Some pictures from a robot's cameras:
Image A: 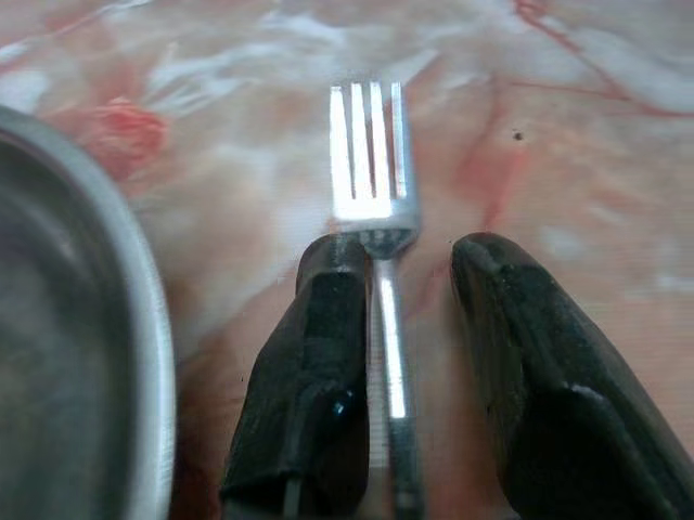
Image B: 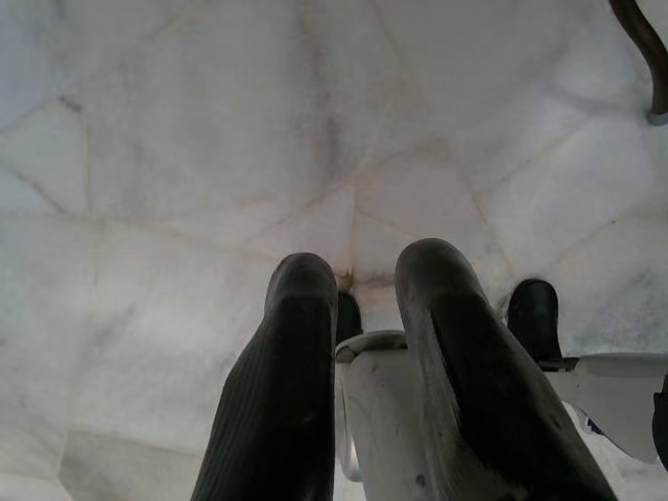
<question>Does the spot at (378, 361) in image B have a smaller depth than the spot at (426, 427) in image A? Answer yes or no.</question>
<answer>no</answer>
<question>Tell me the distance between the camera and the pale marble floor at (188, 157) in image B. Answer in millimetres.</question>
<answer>618 mm</answer>
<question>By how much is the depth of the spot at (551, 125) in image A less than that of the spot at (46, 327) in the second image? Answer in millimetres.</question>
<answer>495 mm</answer>
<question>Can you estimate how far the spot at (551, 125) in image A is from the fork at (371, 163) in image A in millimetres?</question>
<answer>63 mm</answer>
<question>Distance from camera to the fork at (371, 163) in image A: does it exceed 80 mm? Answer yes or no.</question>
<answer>yes</answer>
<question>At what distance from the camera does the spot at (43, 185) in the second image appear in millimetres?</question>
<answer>619 mm</answer>
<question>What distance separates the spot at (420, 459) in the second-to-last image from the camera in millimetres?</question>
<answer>87 mm</answer>
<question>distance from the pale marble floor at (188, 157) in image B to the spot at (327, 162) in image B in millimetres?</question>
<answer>200 mm</answer>
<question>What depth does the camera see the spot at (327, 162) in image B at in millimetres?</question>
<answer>620 mm</answer>
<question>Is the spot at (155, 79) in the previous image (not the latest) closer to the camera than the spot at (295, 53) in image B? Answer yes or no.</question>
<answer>yes</answer>
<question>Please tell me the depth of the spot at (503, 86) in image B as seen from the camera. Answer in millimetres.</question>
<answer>616 mm</answer>
